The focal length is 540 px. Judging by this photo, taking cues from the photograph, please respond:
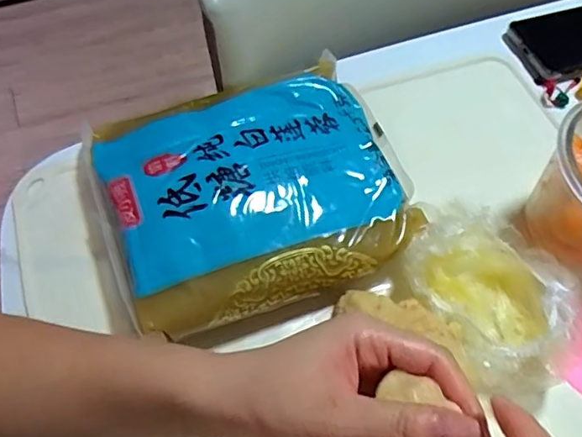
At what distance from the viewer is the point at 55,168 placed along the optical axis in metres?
0.455

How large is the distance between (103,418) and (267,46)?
1.286 feet

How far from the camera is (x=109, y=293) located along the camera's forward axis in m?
0.417

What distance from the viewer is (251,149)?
41.2 cm

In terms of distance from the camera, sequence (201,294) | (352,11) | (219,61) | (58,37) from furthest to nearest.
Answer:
(58,37), (352,11), (219,61), (201,294)

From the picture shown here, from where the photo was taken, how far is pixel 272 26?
1.794 ft

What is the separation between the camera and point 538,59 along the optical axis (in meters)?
0.550

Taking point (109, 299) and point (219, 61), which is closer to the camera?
point (109, 299)

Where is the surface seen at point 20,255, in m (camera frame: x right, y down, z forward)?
(-0.217, 0.030, 0.417)

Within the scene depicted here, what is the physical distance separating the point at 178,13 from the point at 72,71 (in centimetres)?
35.1

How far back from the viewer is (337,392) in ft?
0.858

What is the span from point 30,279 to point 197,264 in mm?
149

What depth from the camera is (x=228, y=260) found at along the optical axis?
1.235 feet

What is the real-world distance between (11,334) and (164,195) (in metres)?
0.136

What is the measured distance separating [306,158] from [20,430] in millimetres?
264

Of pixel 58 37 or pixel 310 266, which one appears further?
pixel 58 37

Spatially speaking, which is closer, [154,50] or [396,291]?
[396,291]

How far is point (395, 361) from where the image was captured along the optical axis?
278mm

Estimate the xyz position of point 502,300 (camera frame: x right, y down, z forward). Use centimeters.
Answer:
(15.4, 6.0, 41.3)

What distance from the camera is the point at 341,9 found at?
1.873ft

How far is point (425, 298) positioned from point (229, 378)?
0.597 feet

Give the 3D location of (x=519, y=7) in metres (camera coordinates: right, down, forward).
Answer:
(0.240, -0.223, 0.585)

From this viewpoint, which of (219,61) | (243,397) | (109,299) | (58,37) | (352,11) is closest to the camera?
(243,397)
